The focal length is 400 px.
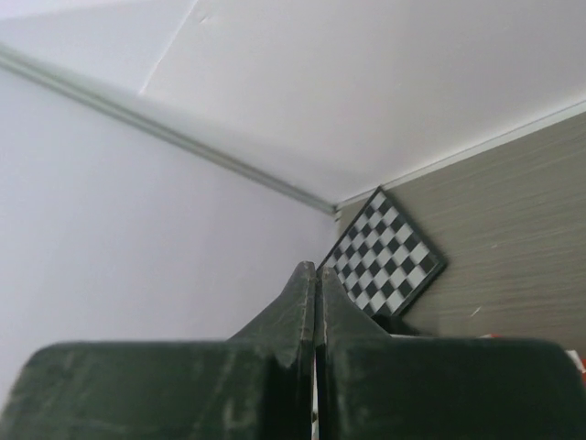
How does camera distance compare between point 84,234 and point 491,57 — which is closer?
point 491,57

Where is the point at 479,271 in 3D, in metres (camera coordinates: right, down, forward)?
(0.345, 0.096, 0.704)

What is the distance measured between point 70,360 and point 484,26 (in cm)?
68.5

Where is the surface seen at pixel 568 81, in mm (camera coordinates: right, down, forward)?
(456, -231, 619)

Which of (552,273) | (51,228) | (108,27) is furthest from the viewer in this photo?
(51,228)

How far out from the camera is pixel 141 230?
895 millimetres

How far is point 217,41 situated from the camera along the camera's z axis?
70.2cm

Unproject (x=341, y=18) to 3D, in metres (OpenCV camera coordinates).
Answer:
(0.077, -0.311, 0.610)

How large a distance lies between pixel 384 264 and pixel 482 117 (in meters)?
0.372

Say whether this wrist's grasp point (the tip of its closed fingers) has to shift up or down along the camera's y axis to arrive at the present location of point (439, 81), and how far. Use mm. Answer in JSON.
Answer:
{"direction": "up", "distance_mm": 265}

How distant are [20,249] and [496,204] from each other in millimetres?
892

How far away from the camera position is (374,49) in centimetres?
65.2

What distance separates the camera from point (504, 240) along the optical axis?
68.2 cm

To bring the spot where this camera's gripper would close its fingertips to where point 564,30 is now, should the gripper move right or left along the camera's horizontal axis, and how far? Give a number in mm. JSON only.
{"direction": "right", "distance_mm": 387}

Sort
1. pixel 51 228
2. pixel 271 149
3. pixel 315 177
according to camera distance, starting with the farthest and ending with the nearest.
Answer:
pixel 315 177
pixel 271 149
pixel 51 228

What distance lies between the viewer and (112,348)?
1.38 inches

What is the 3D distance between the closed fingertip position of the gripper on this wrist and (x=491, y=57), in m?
0.625

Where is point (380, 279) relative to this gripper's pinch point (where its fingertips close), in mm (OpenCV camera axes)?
(190, 114, 735)

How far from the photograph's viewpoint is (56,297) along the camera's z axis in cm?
77.7

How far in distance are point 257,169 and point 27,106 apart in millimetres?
509

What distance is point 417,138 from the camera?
83.5cm

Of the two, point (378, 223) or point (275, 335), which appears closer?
point (275, 335)

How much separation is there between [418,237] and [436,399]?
84.2 cm

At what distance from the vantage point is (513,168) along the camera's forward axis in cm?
71.9

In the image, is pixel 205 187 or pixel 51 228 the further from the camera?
pixel 205 187

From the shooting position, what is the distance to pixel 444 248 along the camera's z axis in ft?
2.591

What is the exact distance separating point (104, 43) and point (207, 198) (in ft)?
1.274
